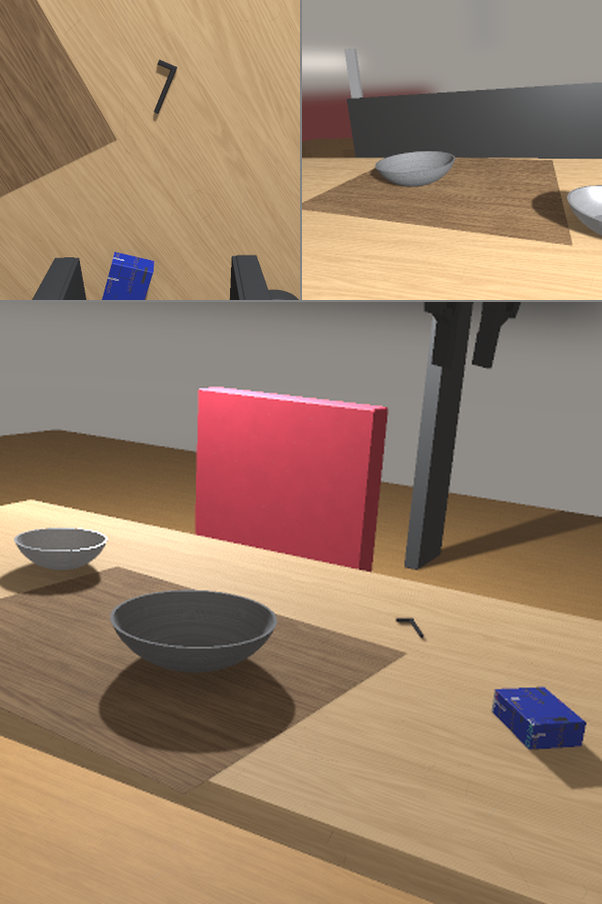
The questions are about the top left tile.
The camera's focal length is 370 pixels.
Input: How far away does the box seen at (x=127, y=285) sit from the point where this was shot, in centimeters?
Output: ~42.9 centimeters
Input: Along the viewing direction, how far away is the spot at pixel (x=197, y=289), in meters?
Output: ~0.453 meters
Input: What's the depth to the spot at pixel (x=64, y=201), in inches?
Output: ~16.8 inches
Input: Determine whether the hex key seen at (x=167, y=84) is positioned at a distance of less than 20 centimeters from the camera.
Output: No
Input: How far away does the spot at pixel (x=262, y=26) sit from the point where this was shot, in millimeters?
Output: ~354 millimeters
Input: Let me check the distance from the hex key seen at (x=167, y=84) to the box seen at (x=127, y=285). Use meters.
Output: ~0.234 meters
